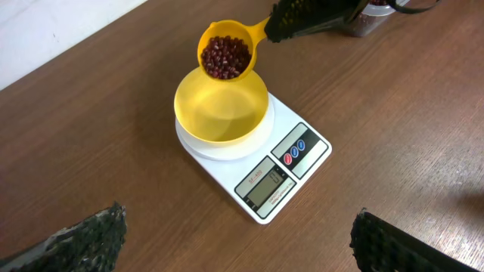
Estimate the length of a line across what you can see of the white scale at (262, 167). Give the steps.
Actual size ≈ 15.1 cm
Edges: (214, 178), (287, 106)
Size in pixels = √((287 - 214)² + (178 - 106)²) = 103 px
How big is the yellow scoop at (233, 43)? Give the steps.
Actual size ≈ 6.2 cm
Edges: (232, 20), (235, 80)
Size in pixels = √((235 - 232)² + (80 - 20)²) = 60 px
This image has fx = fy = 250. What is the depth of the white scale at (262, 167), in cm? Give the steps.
Distance = focal length · actual size / size in pixels = 250 · 15.1 / 103 = 36.7 cm
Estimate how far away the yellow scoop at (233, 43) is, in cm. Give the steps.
Distance = focal length · actual size / size in pixels = 250 · 6.2 / 60 = 25.8 cm
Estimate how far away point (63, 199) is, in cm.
34.9
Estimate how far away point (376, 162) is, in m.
0.359
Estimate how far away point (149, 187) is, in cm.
35.3
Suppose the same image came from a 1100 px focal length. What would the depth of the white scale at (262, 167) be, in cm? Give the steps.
Distance = focal length · actual size / size in pixels = 1100 · 15.1 / 103 = 161.3 cm
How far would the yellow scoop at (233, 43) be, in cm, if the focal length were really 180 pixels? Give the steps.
Distance = focal length · actual size / size in pixels = 180 · 6.2 / 60 = 18.6 cm
